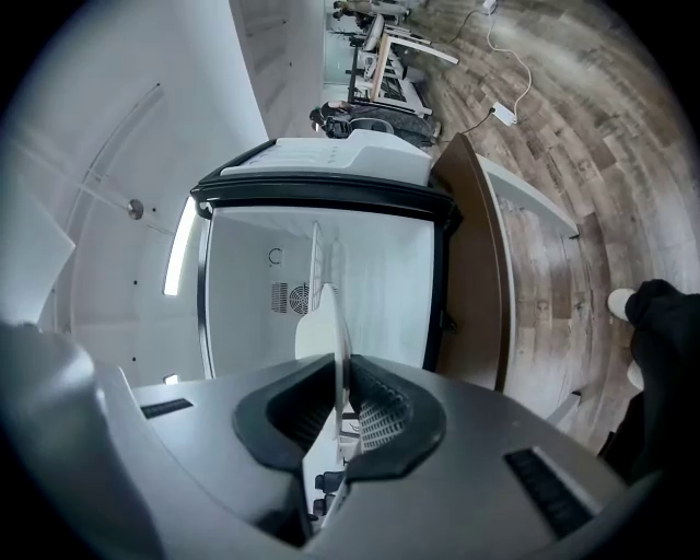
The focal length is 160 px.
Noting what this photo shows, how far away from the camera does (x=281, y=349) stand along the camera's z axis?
1.535 feet

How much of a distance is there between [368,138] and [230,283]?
532 mm

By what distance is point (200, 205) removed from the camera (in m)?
0.237

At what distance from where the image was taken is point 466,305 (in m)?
0.244

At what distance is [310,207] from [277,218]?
0.248ft

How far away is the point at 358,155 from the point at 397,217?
4.89 inches

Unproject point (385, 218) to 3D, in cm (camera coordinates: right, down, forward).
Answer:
(6.7, -10.7, 28.4)

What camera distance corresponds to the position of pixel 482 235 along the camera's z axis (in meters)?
0.215

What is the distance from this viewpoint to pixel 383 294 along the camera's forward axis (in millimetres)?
490

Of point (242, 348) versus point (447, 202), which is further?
point (242, 348)

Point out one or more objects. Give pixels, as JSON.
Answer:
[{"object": "plate", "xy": [327, 318]}]

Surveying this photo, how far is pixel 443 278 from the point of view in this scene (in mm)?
289

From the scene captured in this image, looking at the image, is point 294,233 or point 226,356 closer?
point 226,356

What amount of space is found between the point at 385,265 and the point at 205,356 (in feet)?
1.665

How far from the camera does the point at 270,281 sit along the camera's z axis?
0.467 metres

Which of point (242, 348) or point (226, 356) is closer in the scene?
point (226, 356)

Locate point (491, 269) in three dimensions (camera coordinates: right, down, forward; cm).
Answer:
(21.1, -1.2, 19.9)

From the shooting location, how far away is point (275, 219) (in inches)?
11.81
